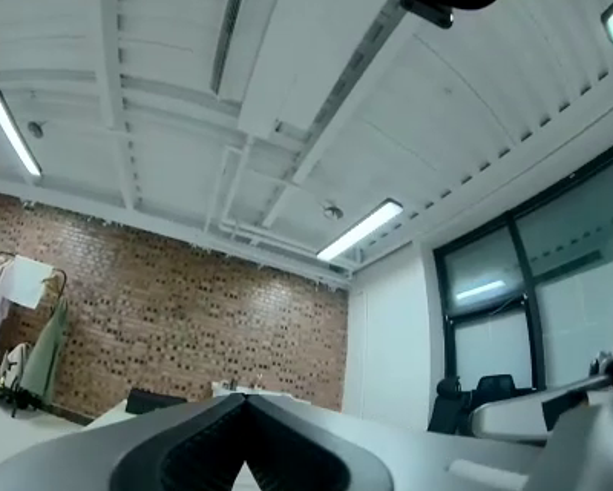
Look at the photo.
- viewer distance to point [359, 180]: 2.371 m.
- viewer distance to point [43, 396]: 0.904 m.
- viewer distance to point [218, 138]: 1.956 m.
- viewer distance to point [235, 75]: 1.285 m.
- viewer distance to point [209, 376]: 2.080 m.
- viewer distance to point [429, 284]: 2.502 m.
